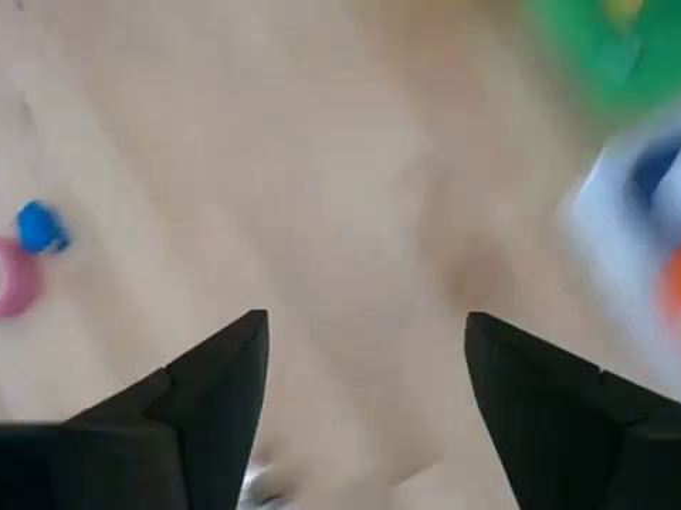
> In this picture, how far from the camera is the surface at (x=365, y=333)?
301 mm
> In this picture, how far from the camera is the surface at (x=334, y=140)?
304 mm
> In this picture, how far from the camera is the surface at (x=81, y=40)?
338 mm
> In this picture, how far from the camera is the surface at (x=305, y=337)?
308 mm
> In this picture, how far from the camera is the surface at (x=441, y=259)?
292 mm
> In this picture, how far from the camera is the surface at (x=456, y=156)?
290 mm
